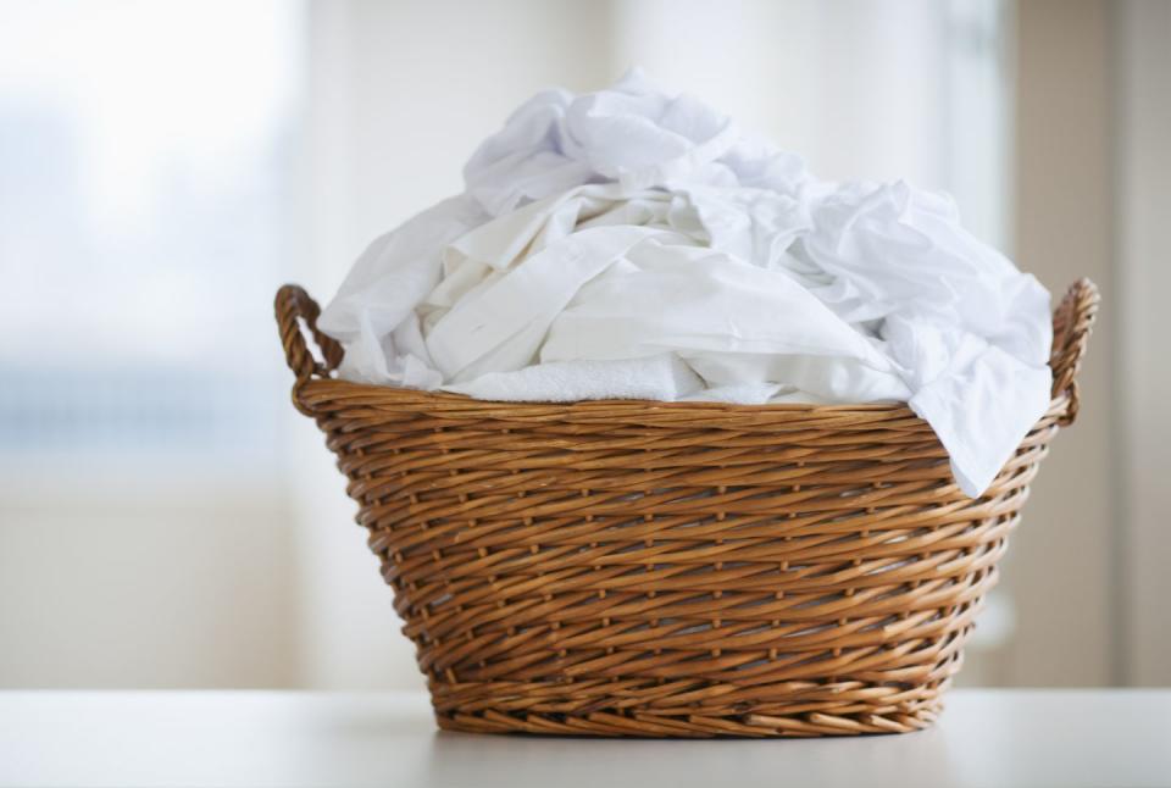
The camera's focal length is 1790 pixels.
Q: Can u tell how long the white laundry is
Round it.
A: 0.5m.
Q: For this image, determine the depth of the woven basket at pixel (672, 548). Round it.
A: 1.2m.
